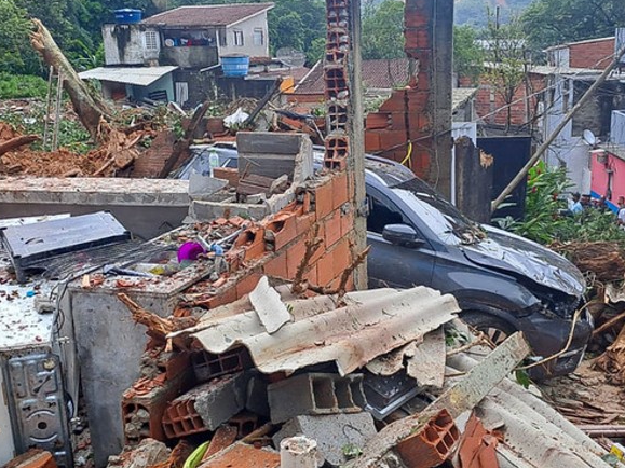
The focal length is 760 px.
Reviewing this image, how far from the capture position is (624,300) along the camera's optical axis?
7.92m

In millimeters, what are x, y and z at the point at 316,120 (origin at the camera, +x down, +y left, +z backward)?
(-1543, -62, -10374)

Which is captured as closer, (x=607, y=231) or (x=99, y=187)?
(x=99, y=187)

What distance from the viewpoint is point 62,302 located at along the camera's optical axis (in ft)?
13.6

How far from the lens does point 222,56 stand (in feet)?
130

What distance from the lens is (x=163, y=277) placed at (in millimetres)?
4205

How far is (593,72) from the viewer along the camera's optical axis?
1023 inches

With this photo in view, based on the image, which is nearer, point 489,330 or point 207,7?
point 489,330

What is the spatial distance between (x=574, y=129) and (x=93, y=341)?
28.4m

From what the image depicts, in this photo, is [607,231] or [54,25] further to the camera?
[54,25]

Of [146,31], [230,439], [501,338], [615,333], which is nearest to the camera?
[230,439]

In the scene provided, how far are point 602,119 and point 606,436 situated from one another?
2696 centimetres

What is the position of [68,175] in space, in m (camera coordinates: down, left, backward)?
(-0.61, 2.52, -8.10)

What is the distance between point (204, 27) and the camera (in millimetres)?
41293

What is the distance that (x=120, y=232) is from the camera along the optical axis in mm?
5441

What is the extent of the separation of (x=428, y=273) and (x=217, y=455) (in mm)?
4288

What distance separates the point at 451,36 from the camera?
1048cm

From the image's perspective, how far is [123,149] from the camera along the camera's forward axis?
9071 mm

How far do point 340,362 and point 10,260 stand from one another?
9.34 feet

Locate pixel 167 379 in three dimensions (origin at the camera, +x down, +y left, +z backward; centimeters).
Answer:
(65, 65, -348)

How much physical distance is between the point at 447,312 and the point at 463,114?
18629 millimetres

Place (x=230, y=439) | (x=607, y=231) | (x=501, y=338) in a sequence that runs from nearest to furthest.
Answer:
1. (x=230, y=439)
2. (x=501, y=338)
3. (x=607, y=231)

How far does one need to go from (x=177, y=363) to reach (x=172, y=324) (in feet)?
0.65
